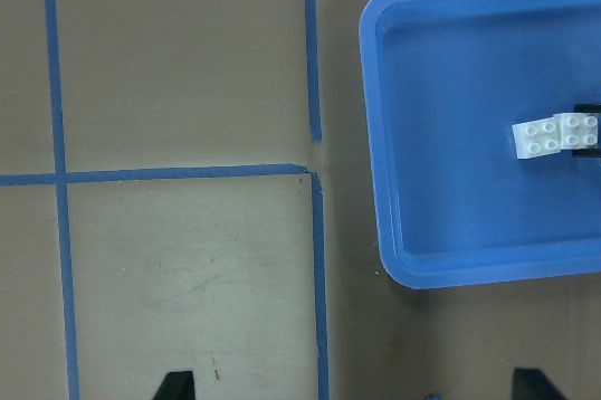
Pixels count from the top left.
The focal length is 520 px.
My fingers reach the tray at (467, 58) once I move 12.5 cm right, 14.2 cm up and 33.9 cm forward.
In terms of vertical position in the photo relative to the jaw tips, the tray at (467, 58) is further up.
